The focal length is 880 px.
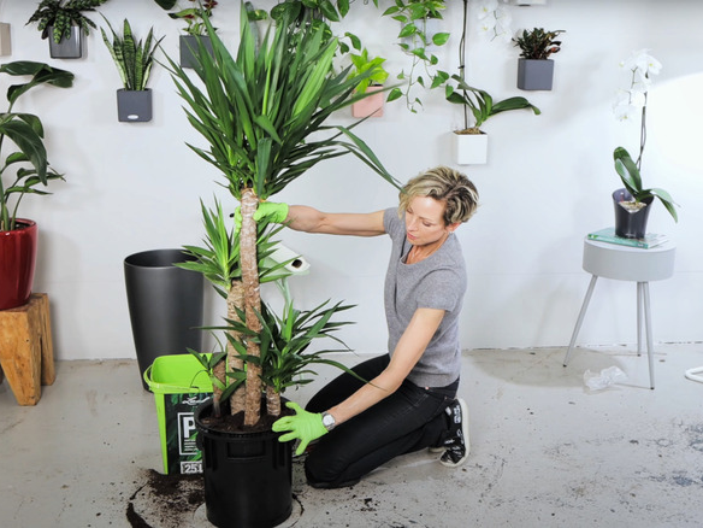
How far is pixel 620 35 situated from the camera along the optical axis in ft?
12.1

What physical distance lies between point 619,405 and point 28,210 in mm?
2450

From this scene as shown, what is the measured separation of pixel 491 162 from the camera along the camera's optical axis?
3.74m

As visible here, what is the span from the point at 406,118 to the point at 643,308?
1.29 meters

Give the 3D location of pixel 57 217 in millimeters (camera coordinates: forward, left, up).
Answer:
(3550, 1203, 190)

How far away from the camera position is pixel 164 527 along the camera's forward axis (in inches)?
97.5

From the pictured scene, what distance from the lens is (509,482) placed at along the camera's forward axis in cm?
278

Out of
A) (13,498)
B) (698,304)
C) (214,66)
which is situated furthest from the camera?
(698,304)

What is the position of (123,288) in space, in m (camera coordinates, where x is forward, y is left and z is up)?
(3.66, 0.96, -0.10)

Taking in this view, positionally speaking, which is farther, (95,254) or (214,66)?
(95,254)

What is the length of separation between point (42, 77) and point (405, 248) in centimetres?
154

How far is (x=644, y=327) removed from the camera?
12.4 ft

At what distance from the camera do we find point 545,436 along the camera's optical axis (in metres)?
3.09

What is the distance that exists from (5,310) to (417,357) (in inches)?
63.2

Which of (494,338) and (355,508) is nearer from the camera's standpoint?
(355,508)

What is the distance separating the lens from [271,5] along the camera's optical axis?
3440 millimetres

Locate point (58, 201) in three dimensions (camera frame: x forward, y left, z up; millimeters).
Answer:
(3535, 1193, 252)

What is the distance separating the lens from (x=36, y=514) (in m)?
2.52

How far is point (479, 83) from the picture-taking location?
12.0ft

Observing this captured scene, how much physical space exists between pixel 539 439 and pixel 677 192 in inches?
56.5

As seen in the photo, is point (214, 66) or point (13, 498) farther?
point (13, 498)

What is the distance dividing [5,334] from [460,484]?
1.72 m

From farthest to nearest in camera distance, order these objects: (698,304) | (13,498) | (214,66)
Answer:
(698,304), (13,498), (214,66)
